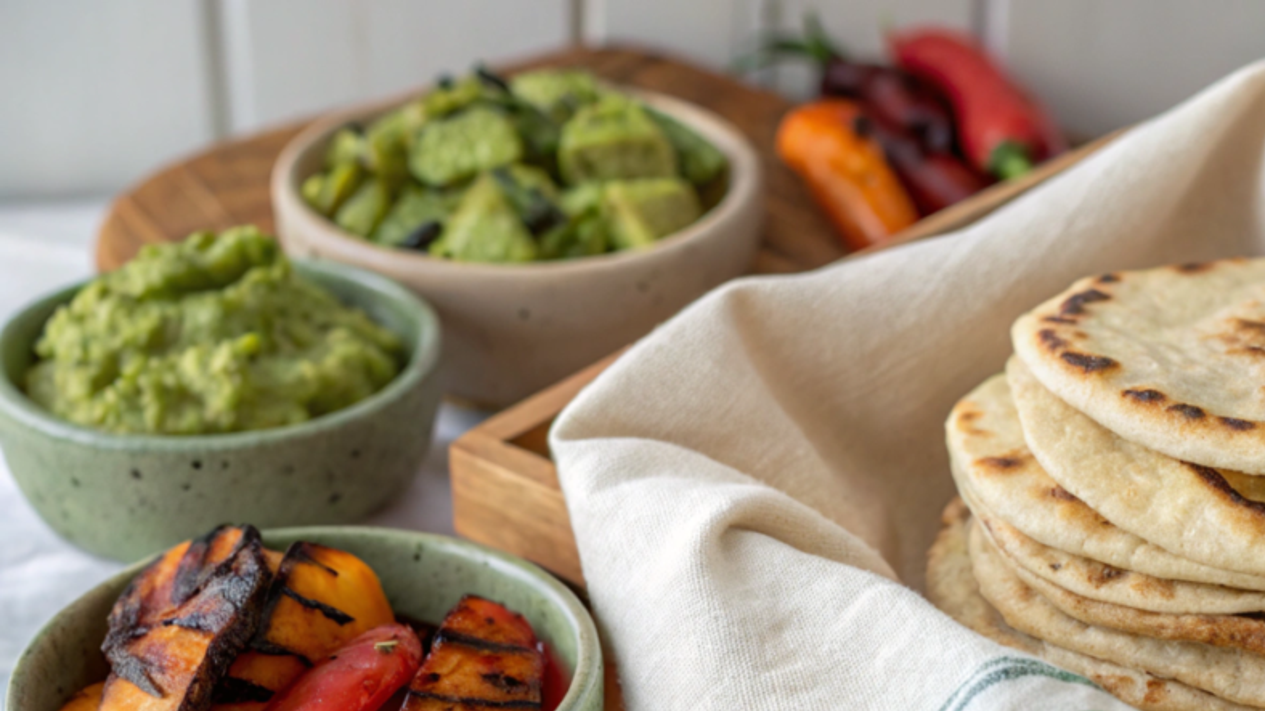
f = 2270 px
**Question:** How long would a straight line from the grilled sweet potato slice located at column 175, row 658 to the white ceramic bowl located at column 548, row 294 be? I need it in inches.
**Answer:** Roughly 9.2 in in a straight line.

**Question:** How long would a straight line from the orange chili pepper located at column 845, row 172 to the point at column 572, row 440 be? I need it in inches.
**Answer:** Roughly 12.4 in in a straight line.

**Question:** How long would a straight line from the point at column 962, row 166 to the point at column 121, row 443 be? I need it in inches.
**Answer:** Roughly 15.2 in in a straight line.

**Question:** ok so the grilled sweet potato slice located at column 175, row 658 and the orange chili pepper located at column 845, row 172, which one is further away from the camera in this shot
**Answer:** That's the orange chili pepper.

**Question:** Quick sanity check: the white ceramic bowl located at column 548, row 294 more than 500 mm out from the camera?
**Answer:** Yes

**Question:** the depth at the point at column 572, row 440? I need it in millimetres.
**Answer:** It's 555 mm away.

